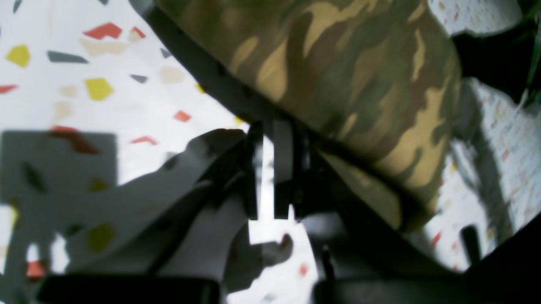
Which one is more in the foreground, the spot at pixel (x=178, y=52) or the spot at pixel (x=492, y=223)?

spot at pixel (x=178, y=52)

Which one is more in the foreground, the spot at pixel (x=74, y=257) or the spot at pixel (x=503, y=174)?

spot at pixel (x=74, y=257)

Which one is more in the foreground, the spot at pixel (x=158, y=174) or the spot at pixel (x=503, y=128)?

spot at pixel (x=158, y=174)

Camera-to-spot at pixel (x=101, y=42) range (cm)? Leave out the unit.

11.3

